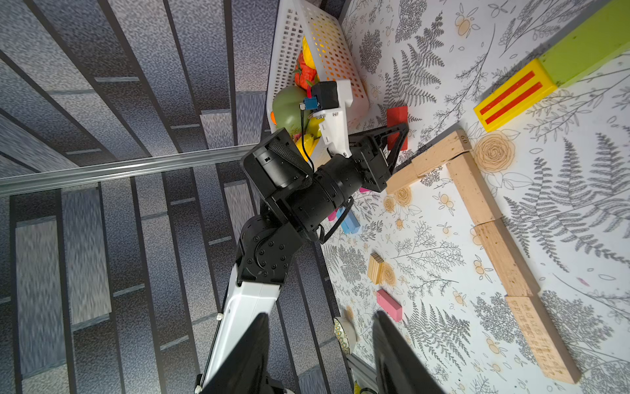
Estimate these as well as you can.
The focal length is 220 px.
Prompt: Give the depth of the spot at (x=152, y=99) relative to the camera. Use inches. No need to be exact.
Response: Around 20 in.

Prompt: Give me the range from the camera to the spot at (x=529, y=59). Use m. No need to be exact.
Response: Around 0.20 m.

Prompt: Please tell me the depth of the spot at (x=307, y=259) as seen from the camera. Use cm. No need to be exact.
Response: Around 83 cm.

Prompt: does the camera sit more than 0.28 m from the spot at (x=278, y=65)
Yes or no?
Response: Yes.

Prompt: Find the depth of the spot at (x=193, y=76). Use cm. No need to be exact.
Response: Around 50 cm.

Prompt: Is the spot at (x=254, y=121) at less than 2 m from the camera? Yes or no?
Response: Yes.

